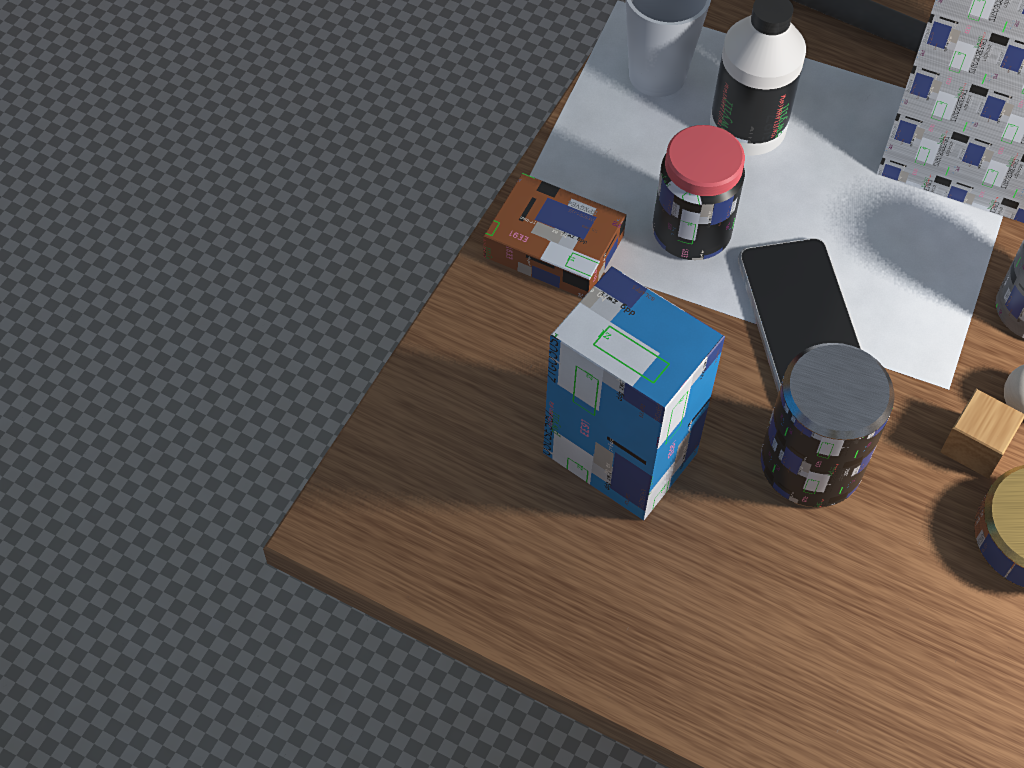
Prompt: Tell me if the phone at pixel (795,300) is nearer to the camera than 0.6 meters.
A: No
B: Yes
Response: A

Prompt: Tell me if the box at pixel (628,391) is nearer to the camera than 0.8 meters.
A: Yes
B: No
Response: B

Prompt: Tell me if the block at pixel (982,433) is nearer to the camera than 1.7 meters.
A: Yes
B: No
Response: A

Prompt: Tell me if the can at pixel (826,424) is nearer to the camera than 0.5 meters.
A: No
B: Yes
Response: A

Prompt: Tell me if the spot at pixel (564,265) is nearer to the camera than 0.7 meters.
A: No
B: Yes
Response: A

